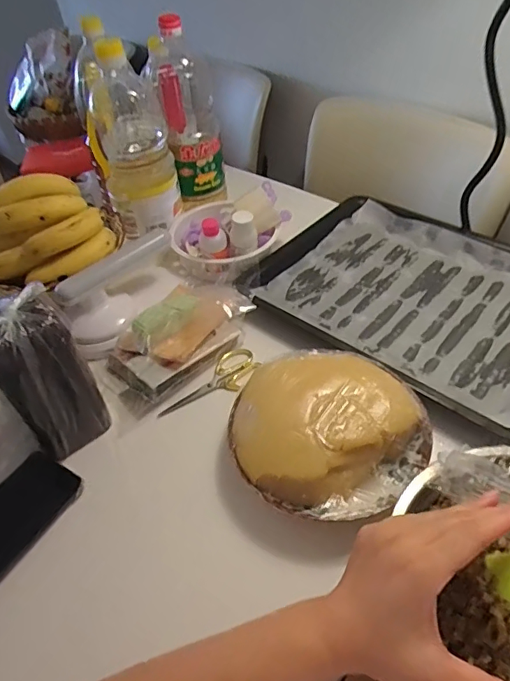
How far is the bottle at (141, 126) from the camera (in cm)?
69.5
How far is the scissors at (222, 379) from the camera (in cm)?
57.2
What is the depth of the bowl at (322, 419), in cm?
48.0
